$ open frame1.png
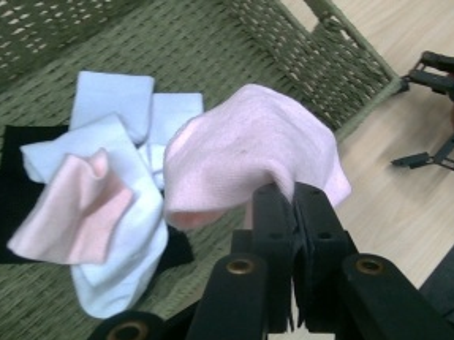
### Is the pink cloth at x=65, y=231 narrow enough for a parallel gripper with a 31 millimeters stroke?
no

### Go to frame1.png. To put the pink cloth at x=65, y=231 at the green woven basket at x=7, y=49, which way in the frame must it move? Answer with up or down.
up

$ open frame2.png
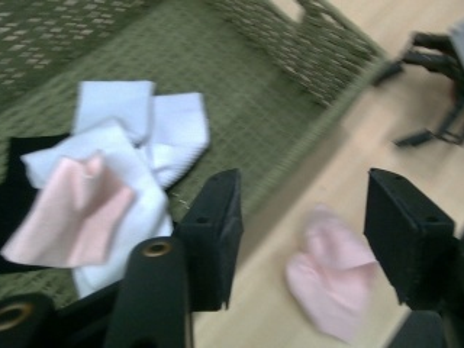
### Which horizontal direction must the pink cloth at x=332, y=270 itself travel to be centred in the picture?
left

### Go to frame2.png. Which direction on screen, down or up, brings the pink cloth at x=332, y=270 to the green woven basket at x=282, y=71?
up

